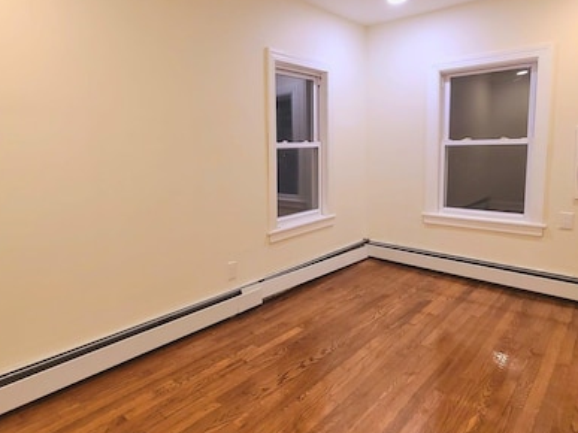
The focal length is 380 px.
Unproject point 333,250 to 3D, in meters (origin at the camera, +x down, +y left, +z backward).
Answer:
(0.31, -0.41, -3.99)

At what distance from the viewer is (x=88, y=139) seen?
1.95 meters

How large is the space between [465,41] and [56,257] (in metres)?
3.74

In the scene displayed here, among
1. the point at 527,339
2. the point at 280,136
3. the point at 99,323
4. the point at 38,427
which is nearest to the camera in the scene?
the point at 38,427

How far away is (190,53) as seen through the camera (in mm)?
2380

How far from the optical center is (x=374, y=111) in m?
4.19

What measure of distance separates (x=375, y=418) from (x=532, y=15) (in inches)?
129

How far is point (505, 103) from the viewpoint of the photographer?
3669 mm

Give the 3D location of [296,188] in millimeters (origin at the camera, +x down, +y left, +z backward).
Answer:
(-291, -42, -3771)

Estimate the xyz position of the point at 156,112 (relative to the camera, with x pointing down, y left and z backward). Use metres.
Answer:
(-0.65, 0.84, -2.24)

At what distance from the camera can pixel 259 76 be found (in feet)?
9.51

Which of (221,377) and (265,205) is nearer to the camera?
(221,377)

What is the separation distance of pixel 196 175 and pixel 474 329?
7.16 ft

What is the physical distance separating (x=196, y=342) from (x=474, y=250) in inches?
107

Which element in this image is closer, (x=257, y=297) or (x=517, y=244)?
(x=257, y=297)

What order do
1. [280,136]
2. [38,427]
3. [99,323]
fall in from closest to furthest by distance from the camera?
1. [38,427]
2. [99,323]
3. [280,136]

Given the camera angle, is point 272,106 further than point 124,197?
Yes

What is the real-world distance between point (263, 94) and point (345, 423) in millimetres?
2224

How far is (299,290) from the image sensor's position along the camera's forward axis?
11.5 ft

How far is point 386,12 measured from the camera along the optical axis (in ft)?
12.0

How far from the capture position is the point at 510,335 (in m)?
2.85

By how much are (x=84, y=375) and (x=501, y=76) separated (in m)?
4.05

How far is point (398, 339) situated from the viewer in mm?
2718
